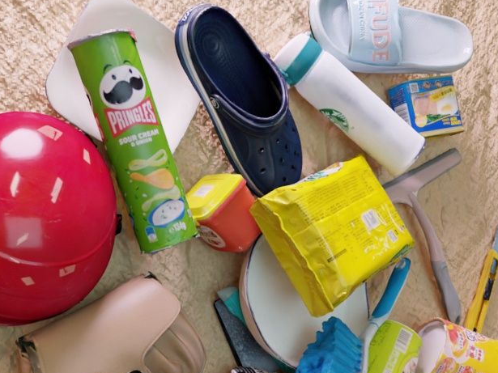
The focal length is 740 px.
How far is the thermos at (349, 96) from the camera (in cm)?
98.1
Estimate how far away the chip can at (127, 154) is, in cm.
81.2
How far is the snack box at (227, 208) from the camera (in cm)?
89.4
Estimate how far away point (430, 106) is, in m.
1.04
